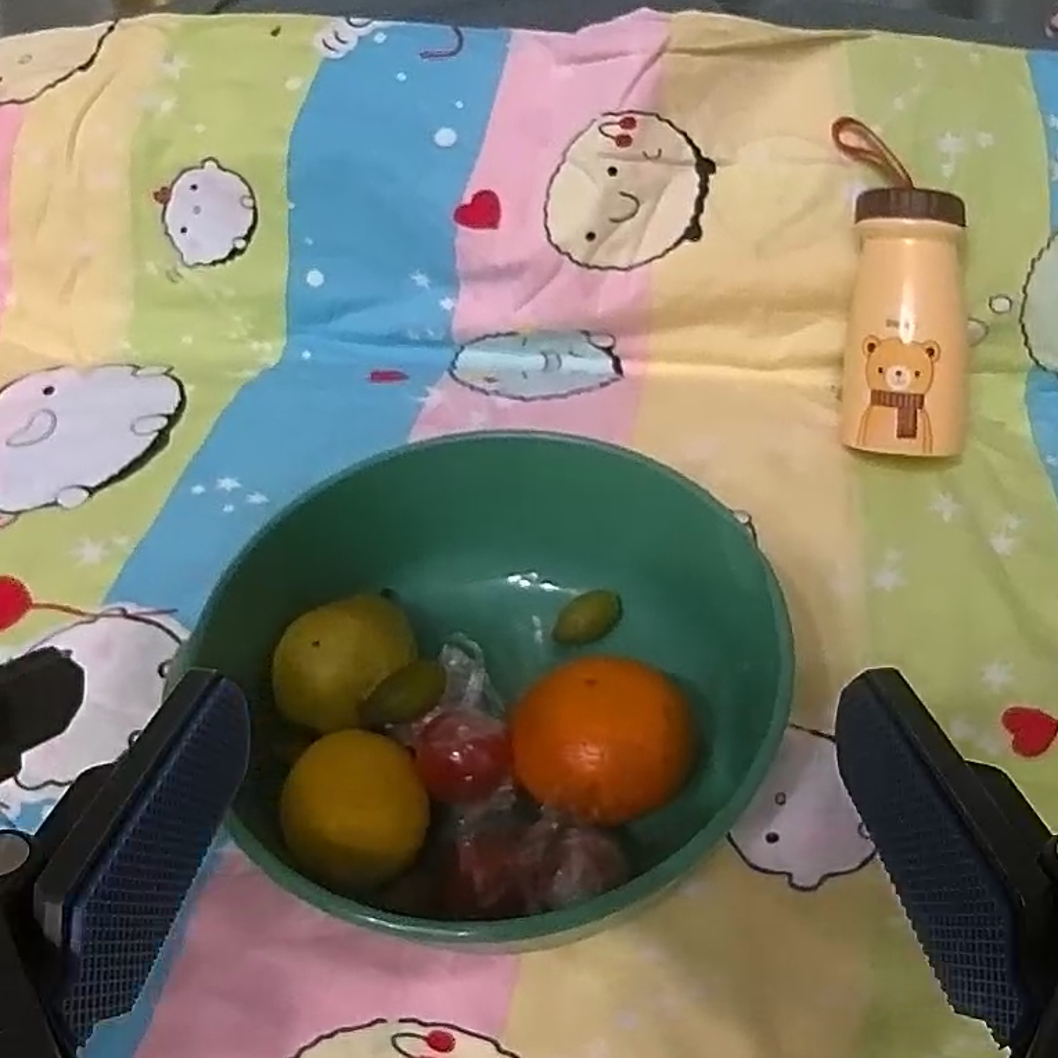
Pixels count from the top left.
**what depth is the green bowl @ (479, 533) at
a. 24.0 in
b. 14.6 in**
b

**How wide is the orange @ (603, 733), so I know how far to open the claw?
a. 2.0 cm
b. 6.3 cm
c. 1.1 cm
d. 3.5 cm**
b

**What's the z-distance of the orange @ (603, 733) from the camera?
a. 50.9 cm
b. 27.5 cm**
b

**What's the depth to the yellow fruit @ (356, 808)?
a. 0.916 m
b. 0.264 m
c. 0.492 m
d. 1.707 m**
b

